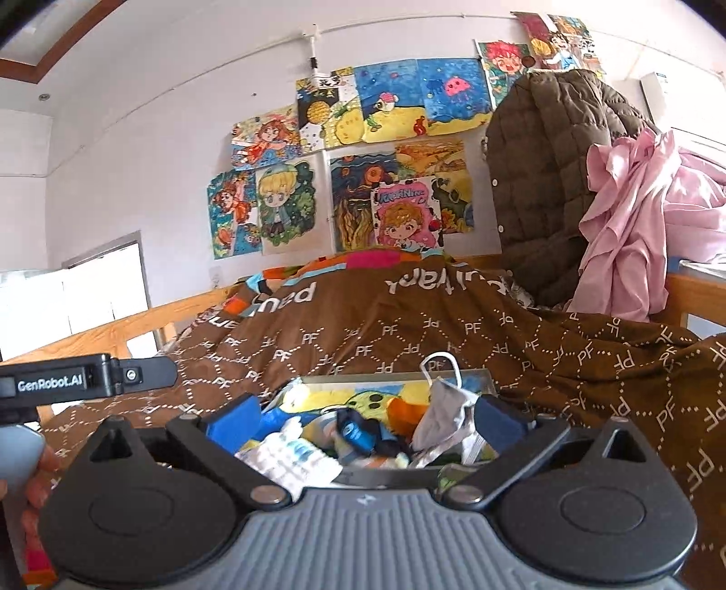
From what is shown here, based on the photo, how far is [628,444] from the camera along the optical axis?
63mm

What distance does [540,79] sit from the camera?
65.6 cm

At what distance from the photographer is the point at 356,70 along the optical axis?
1.104 meters

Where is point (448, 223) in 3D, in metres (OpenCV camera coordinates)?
(0.295, -0.335, 1.179)

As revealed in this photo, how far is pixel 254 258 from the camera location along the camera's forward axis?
1.326 meters

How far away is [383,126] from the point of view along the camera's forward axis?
1137mm

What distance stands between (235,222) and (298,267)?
1.243 feet

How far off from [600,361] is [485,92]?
1146 mm

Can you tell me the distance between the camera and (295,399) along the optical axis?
22.72 inches

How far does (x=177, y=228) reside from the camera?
4.482 feet

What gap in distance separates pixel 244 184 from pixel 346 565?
4.777ft

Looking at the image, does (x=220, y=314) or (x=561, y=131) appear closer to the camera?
(x=561, y=131)

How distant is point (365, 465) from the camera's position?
14.00 inches

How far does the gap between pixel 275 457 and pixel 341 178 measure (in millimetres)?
1101

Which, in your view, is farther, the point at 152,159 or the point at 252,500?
the point at 152,159

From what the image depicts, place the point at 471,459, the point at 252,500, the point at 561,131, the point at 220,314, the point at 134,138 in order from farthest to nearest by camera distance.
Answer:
the point at 134,138
the point at 220,314
the point at 561,131
the point at 471,459
the point at 252,500

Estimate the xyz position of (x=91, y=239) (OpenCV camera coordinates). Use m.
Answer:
(-1.667, -0.454, 1.489)
